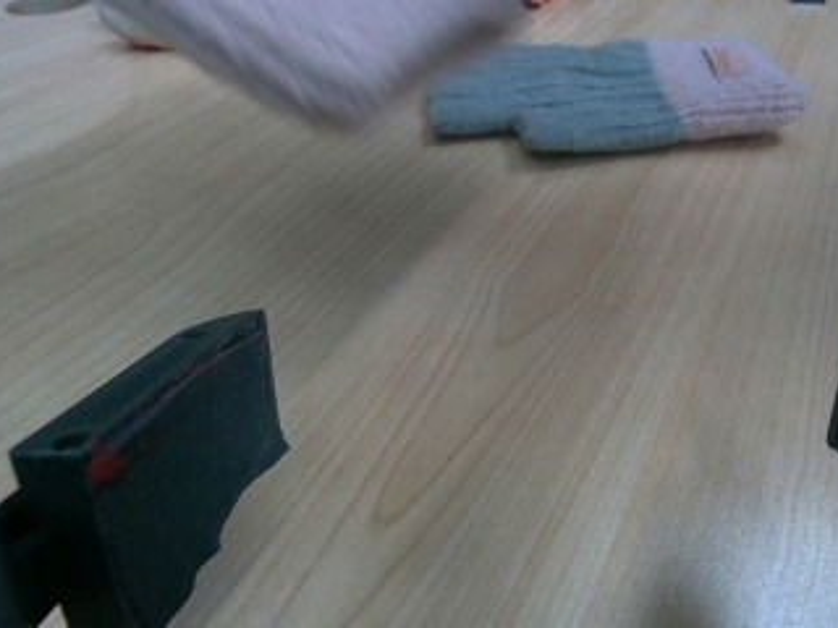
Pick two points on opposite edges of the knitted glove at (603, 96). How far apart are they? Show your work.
Actual span ≈ 15.6 cm
Endpoints: (427, 102), (799, 91)
Span in the image = sqrt((799 - 427)^2 + (102 - 91)^2) = 372 px
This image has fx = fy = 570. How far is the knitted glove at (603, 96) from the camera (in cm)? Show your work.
Distance from the camera = focal length * actual span / span in the image = 570 * 15.6 / 372 = 23.9 cm
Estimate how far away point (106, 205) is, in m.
0.208
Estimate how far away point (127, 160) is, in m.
0.229
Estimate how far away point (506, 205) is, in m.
0.209
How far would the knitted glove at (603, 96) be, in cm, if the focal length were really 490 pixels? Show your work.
Distance from the camera = focal length * actual span / span in the image = 490 * 15.6 / 372 = 20.5 cm
